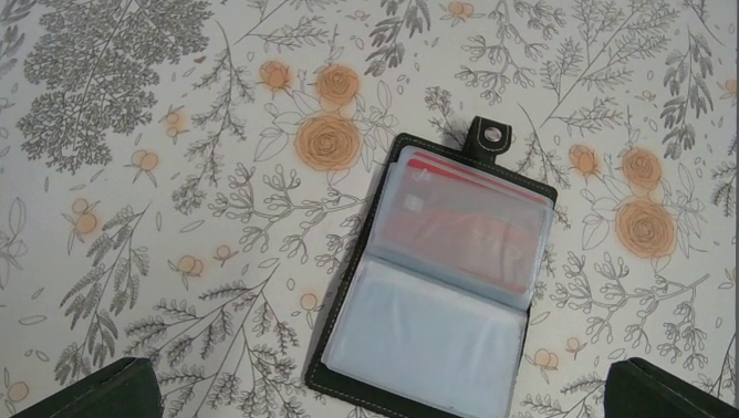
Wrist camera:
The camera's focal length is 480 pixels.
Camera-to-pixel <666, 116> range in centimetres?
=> roughly 32.0 centimeters
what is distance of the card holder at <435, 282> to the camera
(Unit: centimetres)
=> roughly 26.0 centimeters
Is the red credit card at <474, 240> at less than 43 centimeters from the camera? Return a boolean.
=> true
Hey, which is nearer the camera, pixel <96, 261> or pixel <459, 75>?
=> pixel <96, 261>
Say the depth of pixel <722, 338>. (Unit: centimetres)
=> roughly 27.6 centimeters
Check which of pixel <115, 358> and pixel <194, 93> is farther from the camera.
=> pixel <194, 93>
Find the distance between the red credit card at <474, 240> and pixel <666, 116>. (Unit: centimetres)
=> roughly 17.2 centimeters
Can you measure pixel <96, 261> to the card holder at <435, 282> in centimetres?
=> roughly 18.3 centimeters
